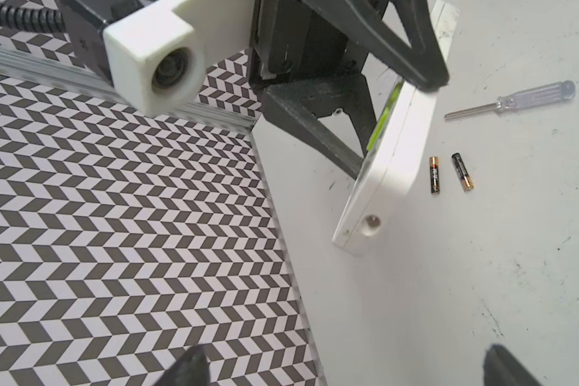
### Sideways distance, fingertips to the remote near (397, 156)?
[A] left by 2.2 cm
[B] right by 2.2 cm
[B]

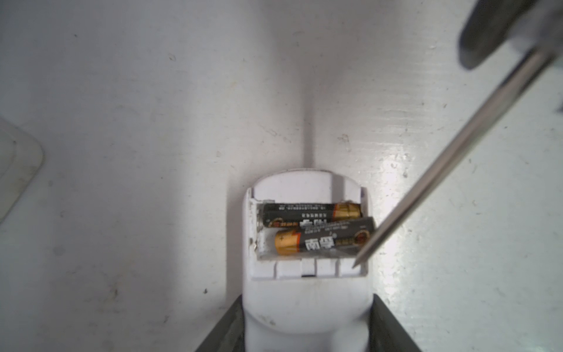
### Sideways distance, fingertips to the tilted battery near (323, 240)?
right by 1.0 cm

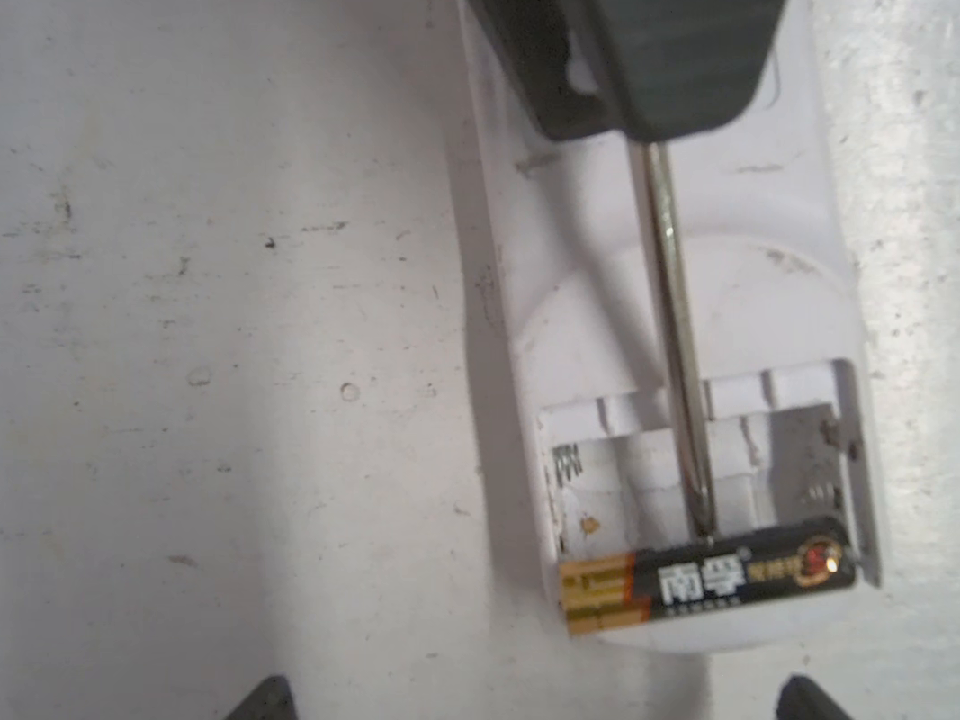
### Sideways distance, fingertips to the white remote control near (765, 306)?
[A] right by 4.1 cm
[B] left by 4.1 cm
[A]

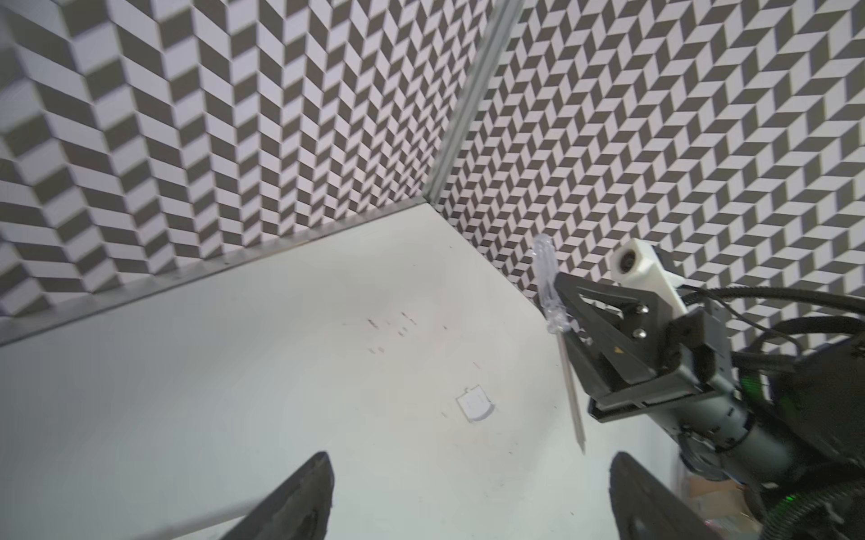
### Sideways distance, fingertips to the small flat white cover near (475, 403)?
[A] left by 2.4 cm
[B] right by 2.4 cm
[B]

